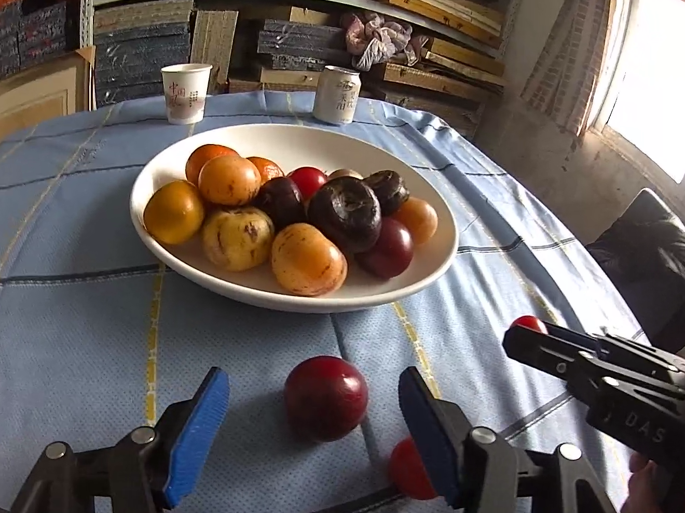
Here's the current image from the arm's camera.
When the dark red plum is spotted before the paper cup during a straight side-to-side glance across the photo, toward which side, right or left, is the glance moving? Left.
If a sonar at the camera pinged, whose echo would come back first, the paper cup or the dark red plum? The dark red plum.
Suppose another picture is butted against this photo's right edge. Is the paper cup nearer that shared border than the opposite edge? No.
